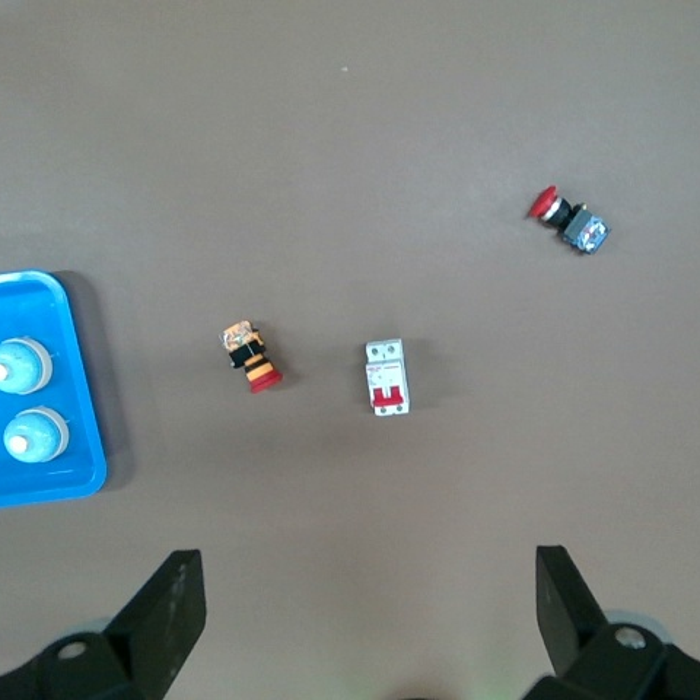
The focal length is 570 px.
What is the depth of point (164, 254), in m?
0.628
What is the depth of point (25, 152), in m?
0.615
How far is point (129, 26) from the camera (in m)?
0.590
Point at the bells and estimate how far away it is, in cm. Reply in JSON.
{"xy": [15, 365], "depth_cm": 61.2}
